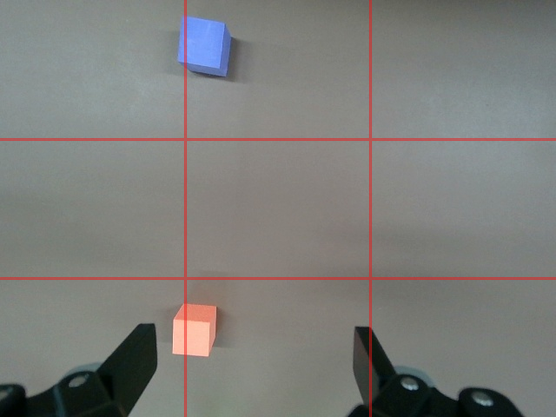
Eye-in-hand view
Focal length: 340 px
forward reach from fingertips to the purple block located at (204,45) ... 330 mm
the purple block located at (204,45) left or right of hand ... left
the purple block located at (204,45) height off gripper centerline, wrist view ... 251 mm up
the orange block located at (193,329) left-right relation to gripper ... left
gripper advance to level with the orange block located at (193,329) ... 367 mm
